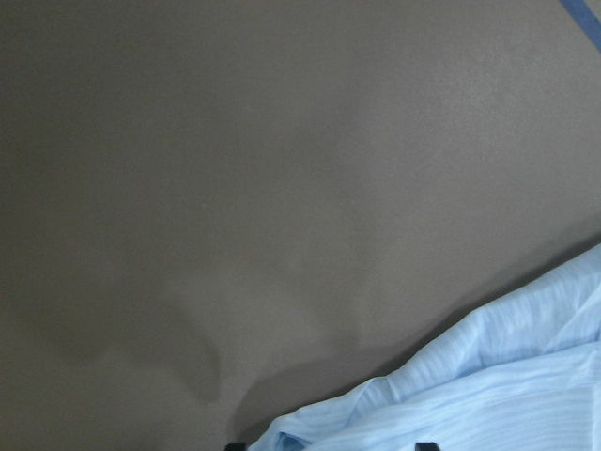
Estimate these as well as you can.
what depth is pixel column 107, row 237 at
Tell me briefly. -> In camera coordinates, pixel column 107, row 237 has a depth of 155 mm.
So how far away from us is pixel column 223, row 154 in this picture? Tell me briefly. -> Seen from the camera, pixel column 223, row 154 lies at a depth of 158 mm.
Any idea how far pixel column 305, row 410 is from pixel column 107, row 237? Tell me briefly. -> The distance from pixel column 305, row 410 to pixel column 107, row 237 is 103 mm.
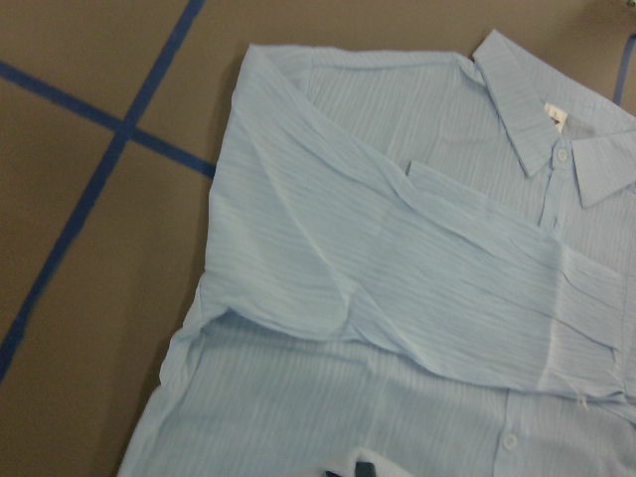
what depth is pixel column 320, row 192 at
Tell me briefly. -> In camera coordinates, pixel column 320, row 192 has a depth of 356 mm.
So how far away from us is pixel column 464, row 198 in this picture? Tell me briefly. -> Seen from the camera, pixel column 464, row 198 lies at a depth of 395 mm.
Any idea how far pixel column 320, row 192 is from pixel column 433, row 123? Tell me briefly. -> The distance from pixel column 320, row 192 to pixel column 433, row 123 is 126 mm.
